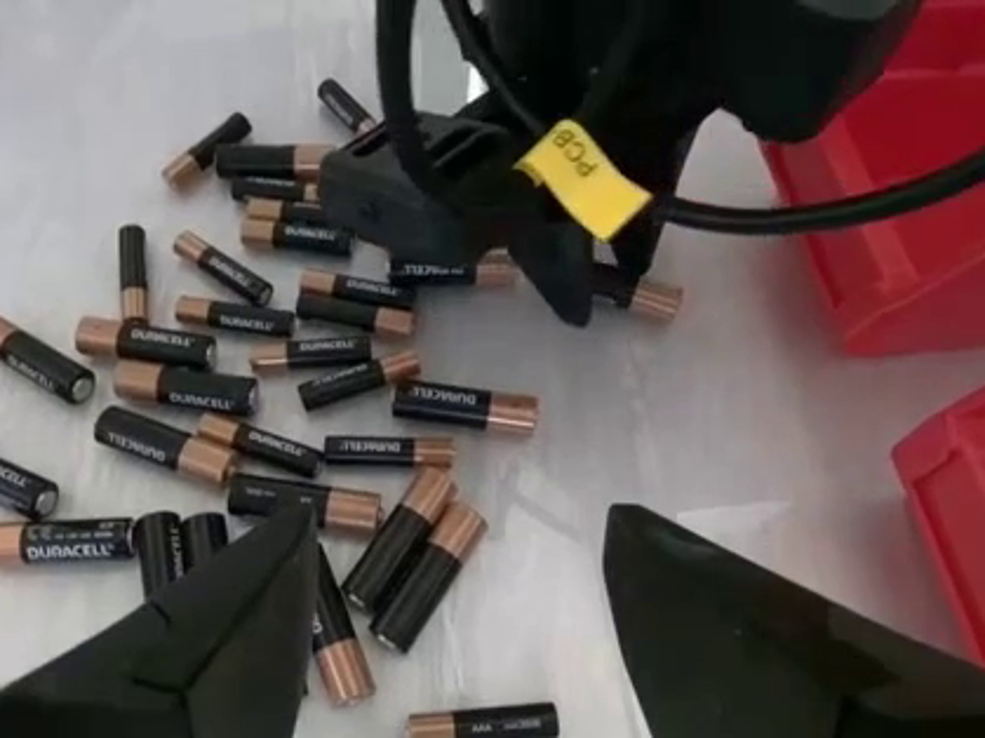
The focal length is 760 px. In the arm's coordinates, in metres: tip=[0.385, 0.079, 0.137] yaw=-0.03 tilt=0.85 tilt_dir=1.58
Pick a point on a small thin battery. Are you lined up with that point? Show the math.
Small thin battery: at (513, 725)
Where the gripper would land if lowered vertically: (447, 692)
Error right in the image ~ 0.019 m
Error up in the image ~ -0.009 m
Image right, in the arm's axes = (cos(yaw), sin(yaw)) = (cos(-0.03), sin(-0.03)) = (1.000, -0.030)
Image up, in the arm's axes = (-sin(yaw), cos(yaw)) = (0.030, 1.000)
Move = error right * image right + error up * image up = 0.019 * (1.000, -0.030) + (-0.009) * (0.030, 1.000) = (0.019, -0.010) m
Target = tip + move = (0.385, 0.079) + (0.019, -0.010) = (0.404, 0.069) m
Distance to move = sqrt(0.019**2 + (-0.010)**2) = 0.021 m
Lined up (within 0.02 m)? 0.021 >= 0.02, so no
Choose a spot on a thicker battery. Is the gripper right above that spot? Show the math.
Thicker battery: at (372, 584)
Where the gripper would land if lowered vertically: (447, 692)
Error right in the image ~ -0.022 m
Error up in the image ~ 0.029 m
Image right, in the arm's axes = (cos(yaw), sin(yaw)) = (cos(-0.03), sin(-0.03)) = (1.000, -0.030)
Image up, in the arm's axes = (-sin(yaw), cos(yaw)) = (0.030, 1.000)
Move = error right * image right + error up * image up = -0.022 * (1.000, -0.030) + 0.029 * (0.030, 1.000) = (-0.021, 0.030) m
Target = tip + move = (0.385, 0.079) + (-0.021, 0.030) = (0.364, 0.109) m
Distance to move = sqrt((-0.021)**2 + 0.030**2) = 0.037 m
Lined up (within 0.02 m)? 0.037 >= 0.02, so no
